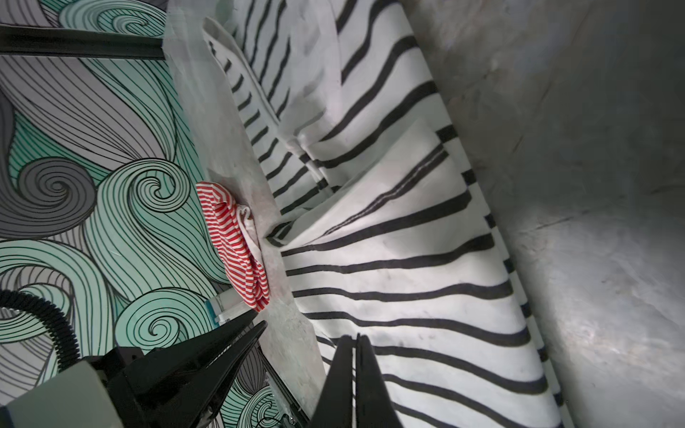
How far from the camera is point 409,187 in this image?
0.096 meters

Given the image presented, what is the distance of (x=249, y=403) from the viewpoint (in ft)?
2.286

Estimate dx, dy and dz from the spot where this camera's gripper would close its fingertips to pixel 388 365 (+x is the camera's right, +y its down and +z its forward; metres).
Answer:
(0.025, 0.043, 0.061)

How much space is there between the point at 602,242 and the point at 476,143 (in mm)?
50

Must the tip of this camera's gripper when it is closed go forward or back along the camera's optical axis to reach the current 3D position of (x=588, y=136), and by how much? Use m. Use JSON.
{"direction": "back", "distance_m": 0.022}

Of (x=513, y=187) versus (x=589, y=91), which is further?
(x=513, y=187)

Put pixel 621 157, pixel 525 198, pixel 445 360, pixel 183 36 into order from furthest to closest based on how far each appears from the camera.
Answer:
pixel 183 36, pixel 445 360, pixel 525 198, pixel 621 157

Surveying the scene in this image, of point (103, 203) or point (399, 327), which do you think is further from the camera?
point (103, 203)

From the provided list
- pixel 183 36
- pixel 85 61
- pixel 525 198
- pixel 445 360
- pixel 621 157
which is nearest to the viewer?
pixel 621 157

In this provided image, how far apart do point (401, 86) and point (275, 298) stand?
0.382m

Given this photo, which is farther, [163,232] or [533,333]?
[163,232]

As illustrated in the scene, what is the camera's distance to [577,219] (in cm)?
8.0

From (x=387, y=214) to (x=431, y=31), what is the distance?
71 millimetres

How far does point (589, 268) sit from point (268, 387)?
87.9 cm

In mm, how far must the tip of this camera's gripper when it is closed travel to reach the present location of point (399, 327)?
55

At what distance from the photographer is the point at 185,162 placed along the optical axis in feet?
1.850

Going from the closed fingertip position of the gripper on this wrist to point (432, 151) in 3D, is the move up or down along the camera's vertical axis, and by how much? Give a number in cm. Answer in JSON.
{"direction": "up", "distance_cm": 7.0}

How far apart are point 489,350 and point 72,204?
2.257 ft

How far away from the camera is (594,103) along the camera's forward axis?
0.070 metres

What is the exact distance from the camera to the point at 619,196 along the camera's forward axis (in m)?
0.072

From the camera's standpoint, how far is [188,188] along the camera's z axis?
0.572 meters

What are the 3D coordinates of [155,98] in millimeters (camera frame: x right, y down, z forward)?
(-425, -228, 520)

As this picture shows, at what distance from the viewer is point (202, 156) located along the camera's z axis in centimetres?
49.7

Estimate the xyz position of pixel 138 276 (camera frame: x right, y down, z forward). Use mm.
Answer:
(-466, 135, 526)

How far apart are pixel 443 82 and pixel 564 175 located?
0.176 feet

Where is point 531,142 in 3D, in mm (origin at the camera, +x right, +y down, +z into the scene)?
(62, -22, 84)

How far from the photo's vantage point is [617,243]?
2.94 inches
